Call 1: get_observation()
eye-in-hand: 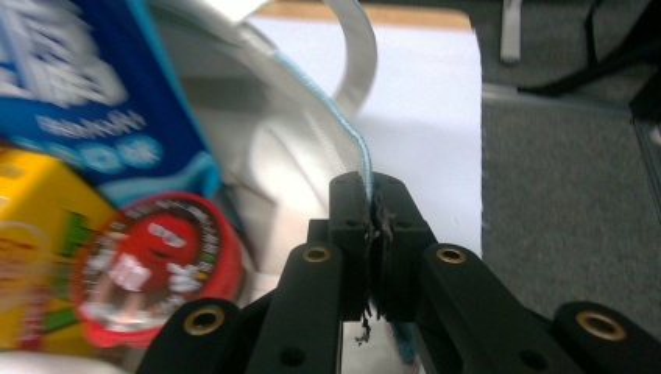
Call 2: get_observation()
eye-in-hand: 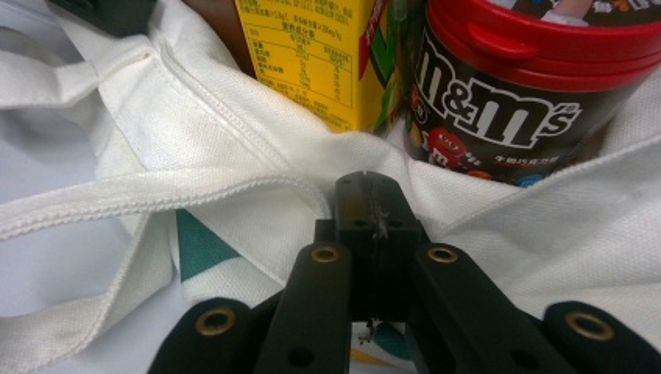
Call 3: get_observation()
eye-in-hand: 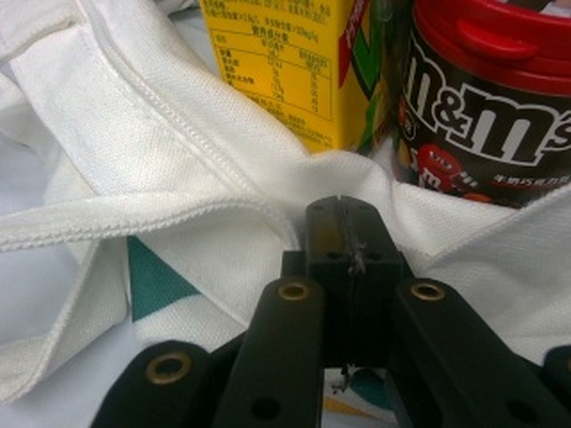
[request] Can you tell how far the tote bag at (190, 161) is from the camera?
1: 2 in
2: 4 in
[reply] 2
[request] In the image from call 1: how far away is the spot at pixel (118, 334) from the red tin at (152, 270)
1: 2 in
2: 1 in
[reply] 2
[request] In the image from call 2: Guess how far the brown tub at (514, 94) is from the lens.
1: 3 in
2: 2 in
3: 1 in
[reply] 1
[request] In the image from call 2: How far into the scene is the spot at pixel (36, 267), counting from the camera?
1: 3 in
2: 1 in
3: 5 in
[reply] 3
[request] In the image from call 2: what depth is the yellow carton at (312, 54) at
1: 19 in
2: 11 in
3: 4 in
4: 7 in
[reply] 3
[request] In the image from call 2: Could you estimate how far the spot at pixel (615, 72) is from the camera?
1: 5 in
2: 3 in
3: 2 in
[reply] 2
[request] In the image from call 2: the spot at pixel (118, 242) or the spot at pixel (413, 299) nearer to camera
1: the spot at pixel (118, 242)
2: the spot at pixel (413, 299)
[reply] 2
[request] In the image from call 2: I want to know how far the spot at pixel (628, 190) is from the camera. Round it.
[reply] 3 in
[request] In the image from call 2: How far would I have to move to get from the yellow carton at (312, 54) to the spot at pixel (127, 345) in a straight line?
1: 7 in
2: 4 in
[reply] 2
